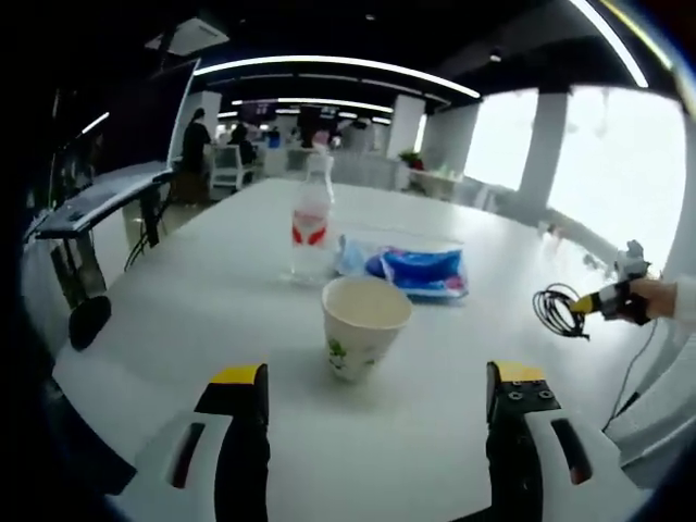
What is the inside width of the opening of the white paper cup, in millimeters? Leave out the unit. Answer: 63
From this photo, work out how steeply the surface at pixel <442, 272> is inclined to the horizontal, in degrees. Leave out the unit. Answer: 65
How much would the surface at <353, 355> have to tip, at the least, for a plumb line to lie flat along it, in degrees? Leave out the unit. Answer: 3
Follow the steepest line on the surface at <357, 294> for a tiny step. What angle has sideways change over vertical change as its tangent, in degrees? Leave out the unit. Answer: 14
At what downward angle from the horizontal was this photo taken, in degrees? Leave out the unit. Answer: 28
